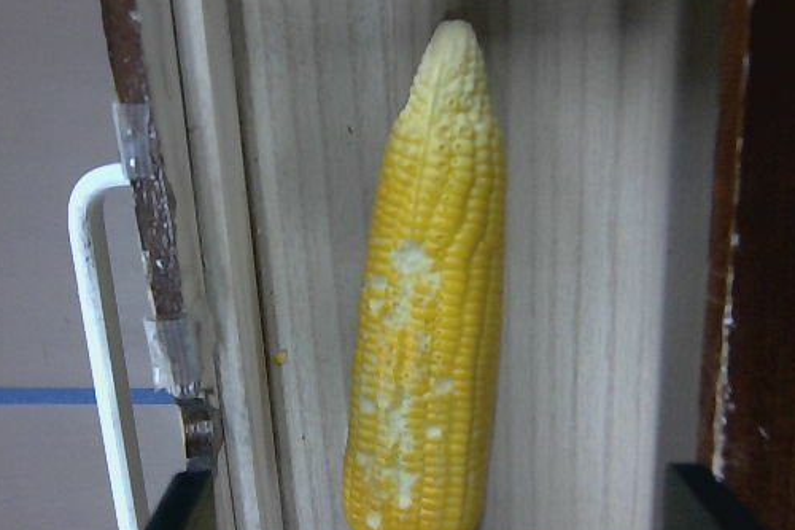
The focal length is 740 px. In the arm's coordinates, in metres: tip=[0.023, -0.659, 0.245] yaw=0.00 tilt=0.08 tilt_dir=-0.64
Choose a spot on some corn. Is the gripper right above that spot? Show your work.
Corn: at (430, 312)
Where the gripper would land: (401, 359)
Error right in the picture ≈ 0.009 m
Error up in the picture ≈ 0.015 m
Picture right, in the arm's axes = (cos(yaw), sin(yaw)) = (cos(0.00), sin(0.00)) = (1.000, 0.000)
Picture up, in the arm's axes = (-sin(yaw), cos(yaw)) = (0.000, 1.000)
Move = error right × picture right + error up × picture up = 0.009 × (1.000, 0.000) + 0.015 × (0.000, 1.000) = (0.009, 0.015) m
Goal = tip + move = (0.023, -0.659) + (0.009, 0.015) = (0.032, -0.644) m
Distance to move = √(0.009² + 0.015²) = 0.017 m
Lined up (within 0.02 m)? 0.017 < 0.02, so yes
